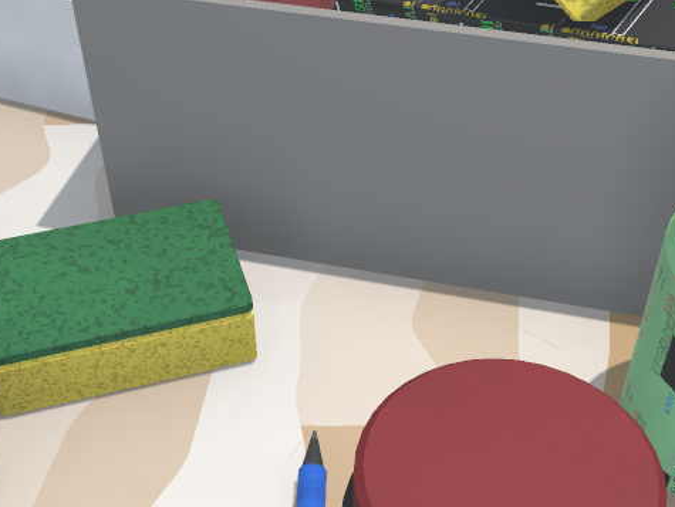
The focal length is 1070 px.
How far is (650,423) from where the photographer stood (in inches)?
14.34

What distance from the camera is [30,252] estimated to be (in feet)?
1.385

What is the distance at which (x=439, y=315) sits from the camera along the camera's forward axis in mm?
442

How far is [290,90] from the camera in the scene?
1.346ft

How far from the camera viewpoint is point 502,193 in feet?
1.369

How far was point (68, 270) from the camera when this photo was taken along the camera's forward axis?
1.358ft

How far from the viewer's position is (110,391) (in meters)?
0.409

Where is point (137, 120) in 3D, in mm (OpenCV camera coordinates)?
(-82, -54, 439)

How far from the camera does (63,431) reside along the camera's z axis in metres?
0.398

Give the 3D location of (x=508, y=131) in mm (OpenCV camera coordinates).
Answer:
(63, -45, 398)

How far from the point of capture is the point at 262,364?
1.386 feet
